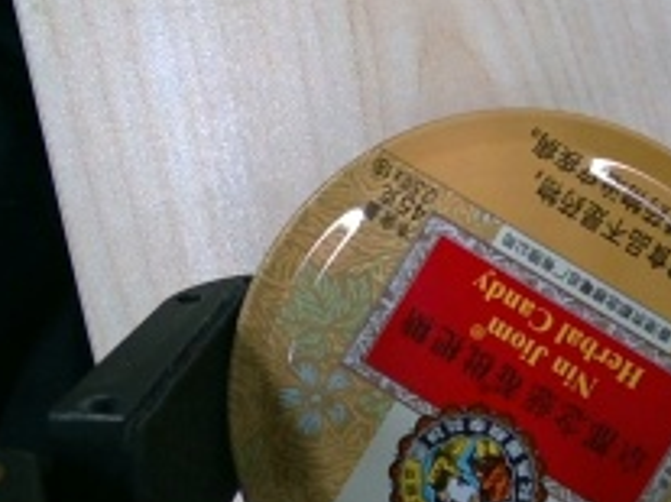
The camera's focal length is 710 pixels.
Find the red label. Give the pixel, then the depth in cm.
column 523, row 390, 7.6 centimeters

